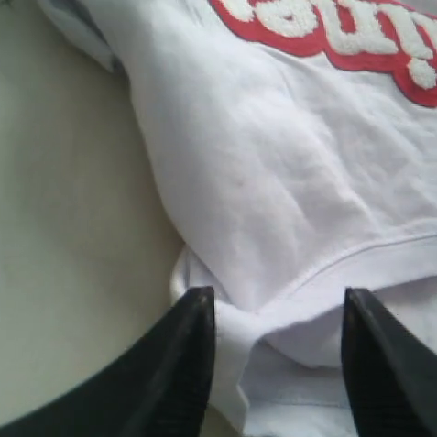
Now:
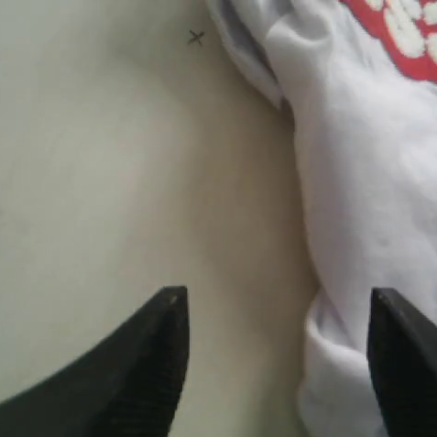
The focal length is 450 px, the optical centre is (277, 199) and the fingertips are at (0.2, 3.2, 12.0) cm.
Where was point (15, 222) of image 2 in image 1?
out of view
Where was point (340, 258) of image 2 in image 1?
[196, 205]
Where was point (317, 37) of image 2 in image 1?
out of view
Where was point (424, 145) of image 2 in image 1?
[262, 95]
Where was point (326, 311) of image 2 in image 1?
[192, 262]
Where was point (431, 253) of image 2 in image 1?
[284, 192]
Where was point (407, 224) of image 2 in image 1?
[256, 166]
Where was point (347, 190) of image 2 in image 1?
[191, 134]
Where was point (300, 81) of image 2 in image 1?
[126, 31]
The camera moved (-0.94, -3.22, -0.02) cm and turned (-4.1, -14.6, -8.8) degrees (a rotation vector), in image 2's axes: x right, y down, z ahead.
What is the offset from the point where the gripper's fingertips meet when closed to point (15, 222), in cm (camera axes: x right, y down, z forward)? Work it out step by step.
Same point in image 1: out of view, so can't triangulate
Estimated depth ≈ 15.7 cm
Right of the camera = (x − centre x) × depth / focal length = (15 − 277) × 15.7 / 450 = -9.1 cm
Down from the camera = (y − centre y) × depth / focal length = (222 − 199) × 15.7 / 450 = 0.8 cm
Offset = (right, down, depth) − fingertips = (-9.1, 0.8, 15.7) − (0.2, 3.2, 12.0) = (-9.3, -2.4, 3.7) cm
Between the fingers? no
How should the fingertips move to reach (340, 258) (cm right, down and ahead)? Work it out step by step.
Same point in image 1: (196, 205)
Lens distortion: small
Corrected for the turn = (196, 205) rotated by (4.1, 14.6, 8.8) degrees = (314, 169)
Shift in y = 169 − 258 = -89 px
Pixels from centre = 169 − 199 = -30 px
Depth = (focal length × move down − pixels from centre × move ahead) / shift = (450 × (-3.22) − (-30) × (-0.02)) / (-89) = (-1449 − 0.6) / (-89) = -1449.6 / (-89) = 16.3 cm
Right of the camera = (x − centre x) × depth / focal length = (340 − 277) × 16.3 / 450 = 2.3 cm
Down from the camera = (y − centre y) × depth / focal length = (258 − 199) × 16.3 / 450 = 2.1 cm
Offset = (right, down, depth) − fingertips = (2.3, 2.1, 16.3) − (0.2, 3.2, 12.0) = (2.1, -1.1, 4.3) cm
Between the fingers? no
